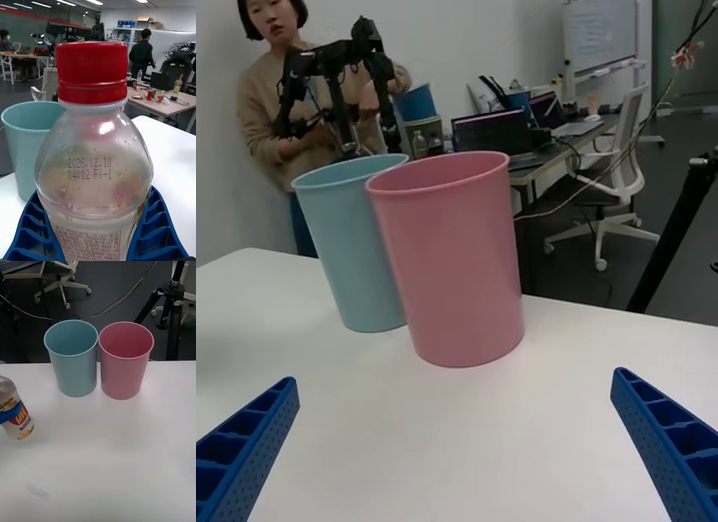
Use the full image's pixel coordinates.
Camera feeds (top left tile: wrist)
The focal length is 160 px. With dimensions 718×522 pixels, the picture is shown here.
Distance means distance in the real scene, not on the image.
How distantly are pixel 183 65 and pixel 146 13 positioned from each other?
4.951 meters

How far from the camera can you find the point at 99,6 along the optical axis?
689.7cm

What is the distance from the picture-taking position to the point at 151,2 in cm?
579.0

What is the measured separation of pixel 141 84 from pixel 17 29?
5777 mm

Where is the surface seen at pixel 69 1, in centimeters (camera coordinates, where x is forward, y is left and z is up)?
(660.1, 114.9, 539.1)

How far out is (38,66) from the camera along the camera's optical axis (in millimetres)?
4985

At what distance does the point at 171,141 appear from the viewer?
77.8 centimetres

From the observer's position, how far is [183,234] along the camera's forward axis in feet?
1.228

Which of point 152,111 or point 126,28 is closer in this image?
point 152,111

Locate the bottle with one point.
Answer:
(96, 163)

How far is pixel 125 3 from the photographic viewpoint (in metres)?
6.252

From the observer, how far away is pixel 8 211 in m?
0.378

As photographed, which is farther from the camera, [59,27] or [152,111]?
[152,111]

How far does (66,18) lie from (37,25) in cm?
146.1

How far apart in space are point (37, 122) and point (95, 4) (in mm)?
8377

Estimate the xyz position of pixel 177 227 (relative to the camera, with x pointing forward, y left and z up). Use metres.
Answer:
(0.389, -0.197, -0.236)

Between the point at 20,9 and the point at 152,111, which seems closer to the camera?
the point at 152,111

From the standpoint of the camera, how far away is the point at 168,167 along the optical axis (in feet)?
1.958
